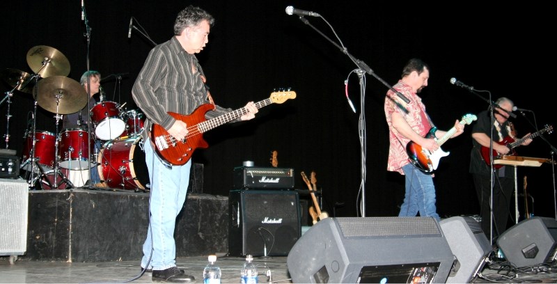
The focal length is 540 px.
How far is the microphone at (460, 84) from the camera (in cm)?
470.3
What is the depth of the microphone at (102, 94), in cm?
658.6
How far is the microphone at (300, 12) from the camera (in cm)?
364.5
